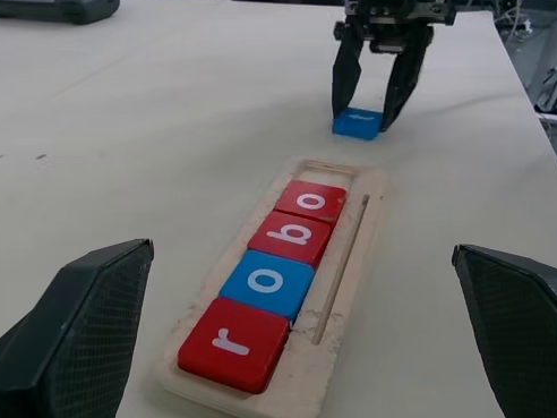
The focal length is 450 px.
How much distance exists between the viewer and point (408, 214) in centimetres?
25.9

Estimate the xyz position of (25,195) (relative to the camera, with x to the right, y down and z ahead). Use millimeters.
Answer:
(-151, -8, 263)

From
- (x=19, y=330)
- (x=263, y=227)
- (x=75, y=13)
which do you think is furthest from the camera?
(x=75, y=13)

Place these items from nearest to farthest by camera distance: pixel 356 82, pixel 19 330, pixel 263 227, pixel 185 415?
1. pixel 19 330
2. pixel 185 415
3. pixel 263 227
4. pixel 356 82

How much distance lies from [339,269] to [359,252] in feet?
0.06

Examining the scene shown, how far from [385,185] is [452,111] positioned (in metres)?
0.15

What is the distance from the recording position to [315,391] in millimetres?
156

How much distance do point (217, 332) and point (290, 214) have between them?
8.7 cm

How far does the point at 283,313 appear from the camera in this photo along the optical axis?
0.18 metres

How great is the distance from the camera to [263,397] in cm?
15.3

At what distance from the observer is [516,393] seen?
7.5cm

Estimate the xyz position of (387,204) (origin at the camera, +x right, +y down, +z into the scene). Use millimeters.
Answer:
(65, -2, 267)

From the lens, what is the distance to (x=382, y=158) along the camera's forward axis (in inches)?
12.42

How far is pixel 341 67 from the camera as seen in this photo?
33.1 cm

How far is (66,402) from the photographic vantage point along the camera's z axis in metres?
0.06

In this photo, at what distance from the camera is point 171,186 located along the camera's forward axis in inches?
10.89

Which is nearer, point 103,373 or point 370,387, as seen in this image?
point 103,373

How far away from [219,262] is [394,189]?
128 mm

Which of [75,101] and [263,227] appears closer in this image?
[263,227]

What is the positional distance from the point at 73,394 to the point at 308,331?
125mm

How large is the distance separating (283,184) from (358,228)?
57mm

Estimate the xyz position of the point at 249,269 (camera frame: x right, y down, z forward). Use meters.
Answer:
(-0.013, 0.027, 0.198)
